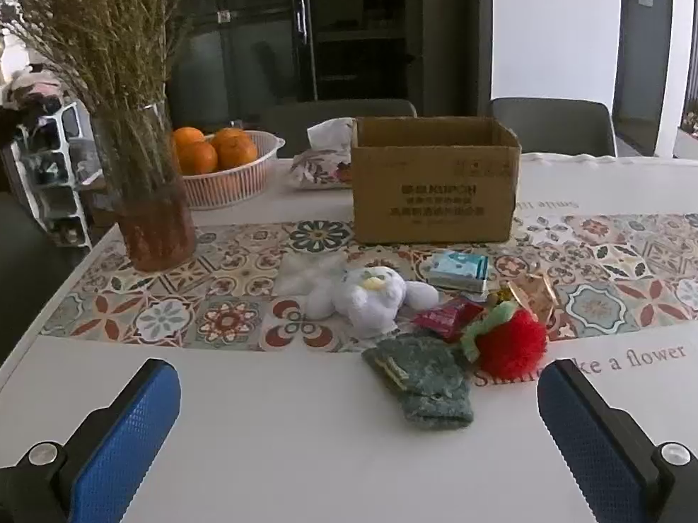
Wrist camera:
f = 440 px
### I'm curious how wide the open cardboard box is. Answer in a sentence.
I'd say 0.223 m.

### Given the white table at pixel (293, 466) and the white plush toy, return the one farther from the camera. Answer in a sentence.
That would be the white plush toy.

